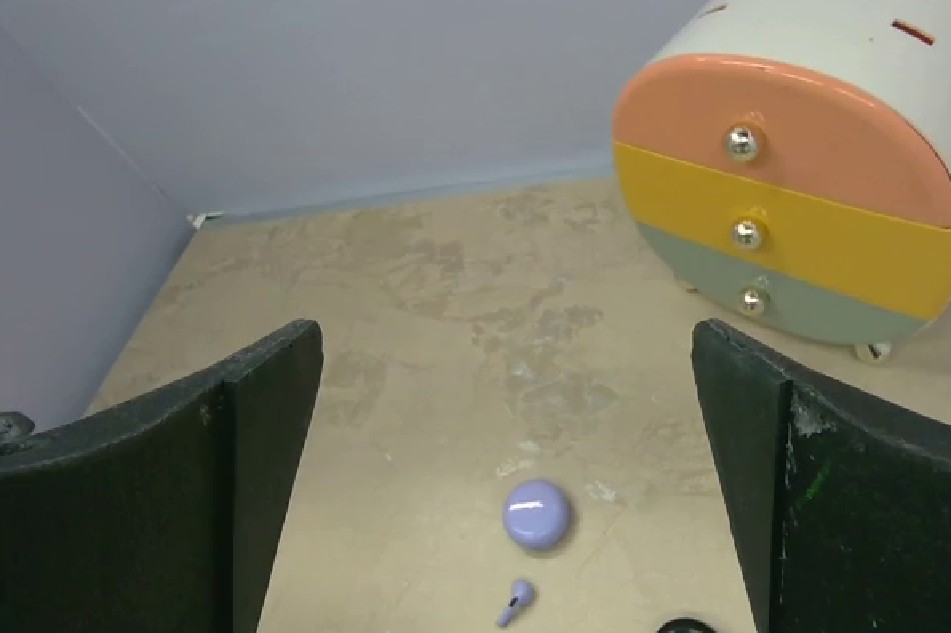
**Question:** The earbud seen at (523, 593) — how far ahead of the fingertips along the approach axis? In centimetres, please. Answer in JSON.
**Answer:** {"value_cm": 1.3}

